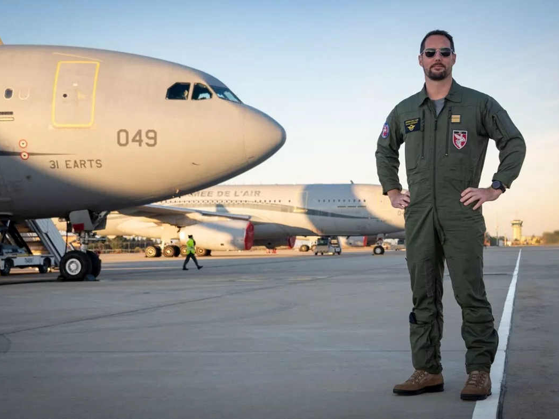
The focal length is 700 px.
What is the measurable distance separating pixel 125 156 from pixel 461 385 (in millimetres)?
10479

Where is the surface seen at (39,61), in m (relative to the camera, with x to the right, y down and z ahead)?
(-4.81, -2.96, 13.99)

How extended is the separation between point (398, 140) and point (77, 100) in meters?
10.5

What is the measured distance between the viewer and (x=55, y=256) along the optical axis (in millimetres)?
19041

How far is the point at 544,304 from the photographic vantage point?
9259mm

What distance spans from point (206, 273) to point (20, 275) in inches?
192

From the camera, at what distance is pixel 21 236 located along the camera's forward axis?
18.6 m

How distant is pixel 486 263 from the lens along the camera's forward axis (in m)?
25.4

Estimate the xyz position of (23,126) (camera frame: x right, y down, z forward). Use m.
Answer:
(-4.99, -1.61, 13.59)

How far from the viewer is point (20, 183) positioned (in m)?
13.8

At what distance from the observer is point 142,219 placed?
125 feet

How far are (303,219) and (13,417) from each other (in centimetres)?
3603

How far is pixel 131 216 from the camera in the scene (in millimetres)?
36446

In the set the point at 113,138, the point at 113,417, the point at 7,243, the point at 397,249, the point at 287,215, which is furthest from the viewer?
the point at 397,249

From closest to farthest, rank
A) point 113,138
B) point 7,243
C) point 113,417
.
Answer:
point 113,417
point 113,138
point 7,243

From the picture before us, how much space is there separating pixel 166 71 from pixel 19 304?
616 cm

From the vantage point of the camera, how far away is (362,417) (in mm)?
3411

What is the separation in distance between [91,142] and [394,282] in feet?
21.8

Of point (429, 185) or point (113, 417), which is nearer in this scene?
point (113, 417)

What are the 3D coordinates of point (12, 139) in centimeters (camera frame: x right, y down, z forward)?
(-520, -136, 1361)

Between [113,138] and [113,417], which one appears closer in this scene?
[113,417]

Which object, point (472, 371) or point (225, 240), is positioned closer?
point (472, 371)

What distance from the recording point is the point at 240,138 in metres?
13.6
